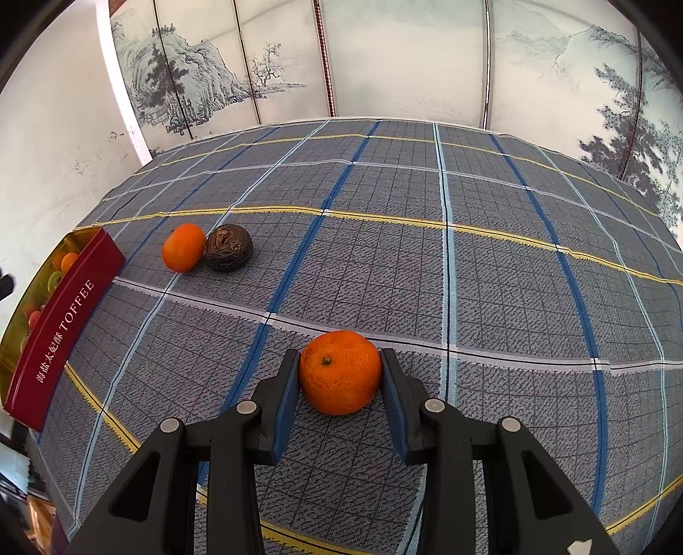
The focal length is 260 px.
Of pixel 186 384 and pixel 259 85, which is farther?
pixel 259 85

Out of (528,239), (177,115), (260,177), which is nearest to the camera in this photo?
(528,239)

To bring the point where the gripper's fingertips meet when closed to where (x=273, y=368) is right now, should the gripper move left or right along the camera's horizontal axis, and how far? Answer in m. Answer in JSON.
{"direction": "left", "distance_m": 0.036}

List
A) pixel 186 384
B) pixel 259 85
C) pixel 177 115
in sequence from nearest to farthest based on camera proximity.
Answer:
pixel 186 384 < pixel 259 85 < pixel 177 115

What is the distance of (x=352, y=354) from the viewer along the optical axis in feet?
0.34

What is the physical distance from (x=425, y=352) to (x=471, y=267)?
0.237ft

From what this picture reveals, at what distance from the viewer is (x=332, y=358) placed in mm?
102

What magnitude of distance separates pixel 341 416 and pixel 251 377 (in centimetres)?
5.1

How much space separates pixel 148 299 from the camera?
17.5cm

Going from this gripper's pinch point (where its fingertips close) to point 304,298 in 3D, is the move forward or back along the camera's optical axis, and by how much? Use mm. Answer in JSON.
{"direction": "forward", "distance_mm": 29}

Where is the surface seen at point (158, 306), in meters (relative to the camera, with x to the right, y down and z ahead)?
(-0.142, 0.013, 0.169)

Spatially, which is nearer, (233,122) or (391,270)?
(391,270)

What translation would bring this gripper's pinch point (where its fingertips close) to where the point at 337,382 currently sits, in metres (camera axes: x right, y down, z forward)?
(-0.002, -0.001, -0.032)

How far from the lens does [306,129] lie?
0.41m

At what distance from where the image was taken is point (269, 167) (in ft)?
0.99

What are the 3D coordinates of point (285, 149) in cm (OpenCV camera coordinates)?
(-8.1, -20.8, 34.5)

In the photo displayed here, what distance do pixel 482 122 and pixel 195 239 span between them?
823mm

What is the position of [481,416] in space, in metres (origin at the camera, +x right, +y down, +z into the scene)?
(0.067, 0.060, 0.100)

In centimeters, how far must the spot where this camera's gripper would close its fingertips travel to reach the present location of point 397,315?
4.0

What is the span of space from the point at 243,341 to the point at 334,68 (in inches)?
33.63

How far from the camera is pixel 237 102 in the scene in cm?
93.2

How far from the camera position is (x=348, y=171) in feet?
0.87

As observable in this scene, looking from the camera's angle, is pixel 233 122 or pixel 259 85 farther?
pixel 233 122

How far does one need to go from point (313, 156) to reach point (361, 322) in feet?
0.84

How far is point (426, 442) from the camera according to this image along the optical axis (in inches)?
2.51

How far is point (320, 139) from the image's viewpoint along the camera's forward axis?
0.36m

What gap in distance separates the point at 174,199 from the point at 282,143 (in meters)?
0.19
